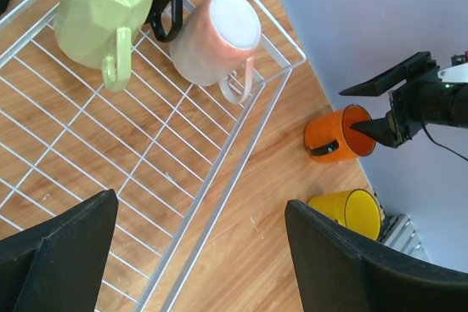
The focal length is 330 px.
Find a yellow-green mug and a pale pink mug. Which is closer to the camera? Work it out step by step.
Yellow-green mug: pixel (104, 6), depth ≈ 28.1 cm
Pale pink mug: pixel (217, 40), depth ≈ 36.0 cm
Comparison: 28.1 < 36.0
Closer: yellow-green mug
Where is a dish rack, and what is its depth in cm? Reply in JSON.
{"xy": [31, 139], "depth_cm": 36.8}
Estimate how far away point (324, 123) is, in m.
0.548
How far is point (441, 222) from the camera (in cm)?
67.0
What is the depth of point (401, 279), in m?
0.062
